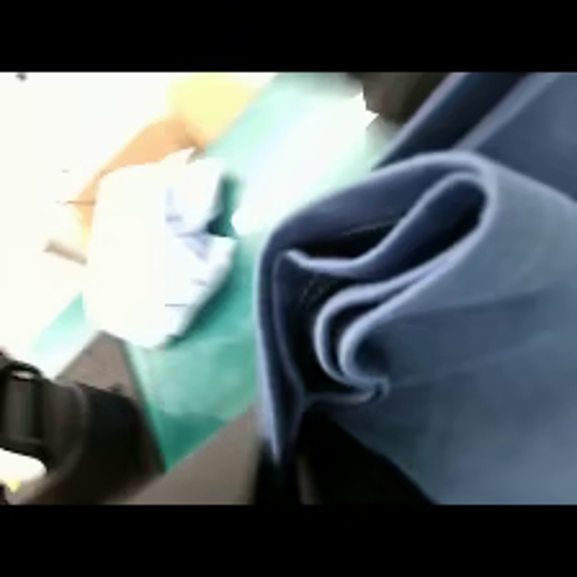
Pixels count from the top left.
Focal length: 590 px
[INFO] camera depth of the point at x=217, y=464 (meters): 0.118
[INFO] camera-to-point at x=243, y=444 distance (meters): 0.130
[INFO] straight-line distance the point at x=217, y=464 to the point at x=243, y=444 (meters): 0.012
